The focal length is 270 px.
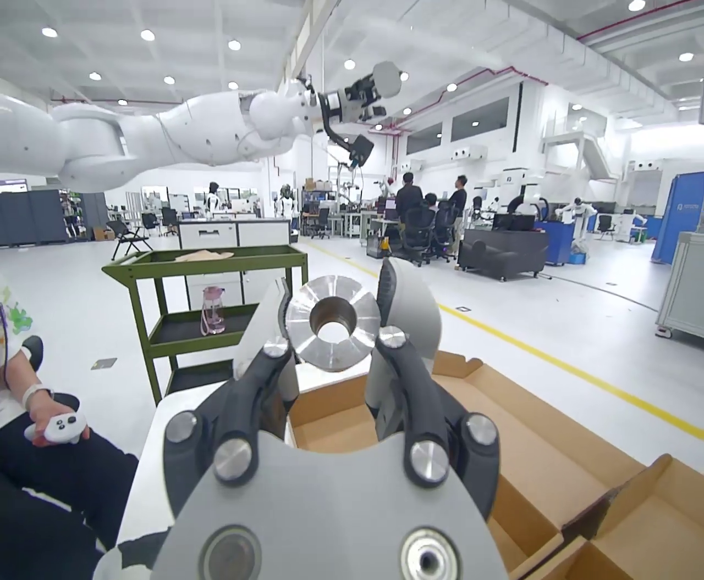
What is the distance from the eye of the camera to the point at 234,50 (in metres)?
4.352

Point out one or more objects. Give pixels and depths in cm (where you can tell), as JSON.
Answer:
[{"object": "green cart", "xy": [164, 275], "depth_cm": 93.5}, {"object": "silver metal disc", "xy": [331, 325]}]

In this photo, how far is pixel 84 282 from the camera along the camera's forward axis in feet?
10.364

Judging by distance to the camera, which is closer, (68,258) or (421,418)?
(421,418)

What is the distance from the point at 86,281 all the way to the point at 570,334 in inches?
204.18

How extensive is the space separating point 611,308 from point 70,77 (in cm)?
931.4

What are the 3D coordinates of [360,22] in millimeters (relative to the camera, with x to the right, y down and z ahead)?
(242, -3466, 3352)

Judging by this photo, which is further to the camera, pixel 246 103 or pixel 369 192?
pixel 369 192

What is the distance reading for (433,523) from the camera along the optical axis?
4.8 centimetres

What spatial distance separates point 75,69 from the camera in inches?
173.00

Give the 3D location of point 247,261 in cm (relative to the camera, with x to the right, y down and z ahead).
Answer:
(-37.1, -7.2, 101.8)

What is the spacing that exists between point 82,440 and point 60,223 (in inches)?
268.94

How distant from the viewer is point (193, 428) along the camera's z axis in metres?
0.068

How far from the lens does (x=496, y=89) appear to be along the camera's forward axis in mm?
4932

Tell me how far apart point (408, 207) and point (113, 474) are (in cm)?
438.3

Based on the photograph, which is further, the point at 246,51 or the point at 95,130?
the point at 246,51

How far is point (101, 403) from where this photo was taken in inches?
51.51

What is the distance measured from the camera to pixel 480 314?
92.11 inches
